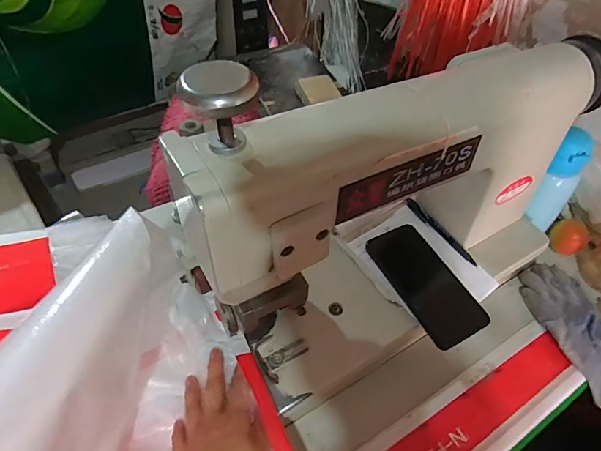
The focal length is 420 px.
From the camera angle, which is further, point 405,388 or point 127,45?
point 127,45

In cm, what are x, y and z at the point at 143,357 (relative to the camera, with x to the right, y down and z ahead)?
(-16.8, 14.3, 47.2)

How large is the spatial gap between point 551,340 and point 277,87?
46.19 inches

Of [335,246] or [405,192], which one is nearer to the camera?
[405,192]

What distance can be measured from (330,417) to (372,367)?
7.0 centimetres

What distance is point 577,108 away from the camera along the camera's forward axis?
0.48 m

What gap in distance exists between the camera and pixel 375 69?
140.1 centimetres

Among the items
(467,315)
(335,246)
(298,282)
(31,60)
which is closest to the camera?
(298,282)

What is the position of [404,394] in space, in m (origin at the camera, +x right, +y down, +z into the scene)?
(0.119, 0.193, 0.470)

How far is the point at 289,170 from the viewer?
0.999 ft

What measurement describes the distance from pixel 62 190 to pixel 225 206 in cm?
159.1

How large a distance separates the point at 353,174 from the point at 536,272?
0.40m

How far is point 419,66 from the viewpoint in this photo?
1.01 metres

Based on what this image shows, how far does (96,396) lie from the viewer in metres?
0.33

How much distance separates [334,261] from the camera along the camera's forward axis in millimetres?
537

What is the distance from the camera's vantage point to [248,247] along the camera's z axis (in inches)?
12.94

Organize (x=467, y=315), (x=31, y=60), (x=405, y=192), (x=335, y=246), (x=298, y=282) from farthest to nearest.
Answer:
(x=31, y=60) → (x=335, y=246) → (x=467, y=315) → (x=298, y=282) → (x=405, y=192)

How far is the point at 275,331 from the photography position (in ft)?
1.57

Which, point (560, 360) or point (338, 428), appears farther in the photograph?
point (560, 360)

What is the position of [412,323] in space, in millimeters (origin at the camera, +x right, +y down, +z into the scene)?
(132, 115, 486)

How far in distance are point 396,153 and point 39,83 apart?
61.55 inches

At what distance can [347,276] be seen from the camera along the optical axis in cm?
52.6

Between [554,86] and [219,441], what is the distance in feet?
1.70
